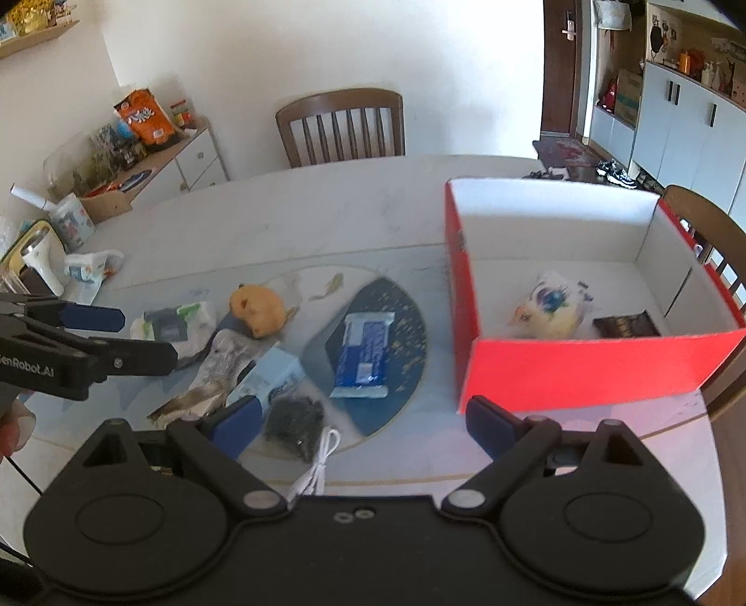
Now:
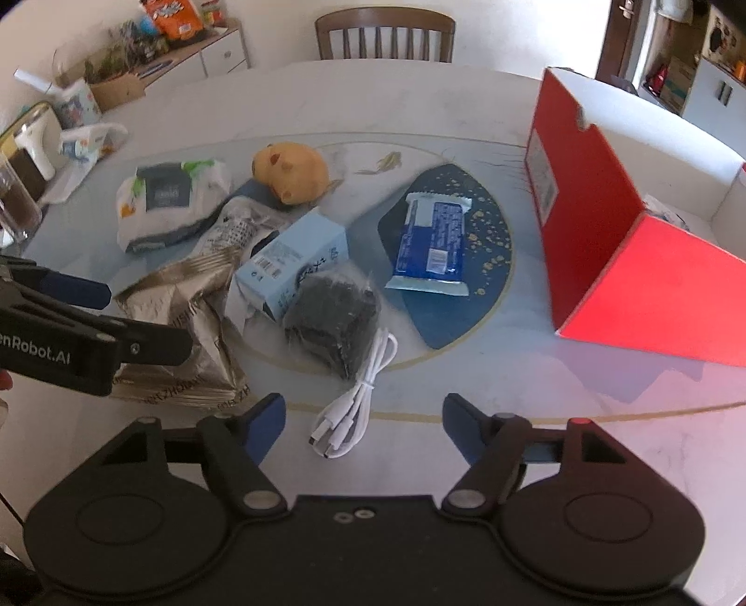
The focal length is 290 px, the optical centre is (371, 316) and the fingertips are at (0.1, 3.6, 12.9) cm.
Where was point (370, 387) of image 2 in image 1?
[322, 466]
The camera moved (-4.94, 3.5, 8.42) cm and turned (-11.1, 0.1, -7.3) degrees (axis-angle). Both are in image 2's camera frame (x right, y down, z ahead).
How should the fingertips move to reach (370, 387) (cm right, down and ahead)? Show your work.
Same point in image 1: (322, 466)
Lens distortion: too large to triangulate
Depth by eye ≈ 14.2 cm
Right of the camera = (x - centre x) × depth / focal length = (370 - 371) × 14.2 / 290 = 0.0 cm
Down from the camera = (y - centre y) × depth / focal length = (387 - 316) × 14.2 / 290 = 3.5 cm
From the fingertips = (right, down, depth) - fingertips = (0.0, 3.5, 14.2) - (0.1, 3.6, 12.9) = (-0.1, -0.1, 1.3) cm
Would the fingertips close on that exact spot? maybe
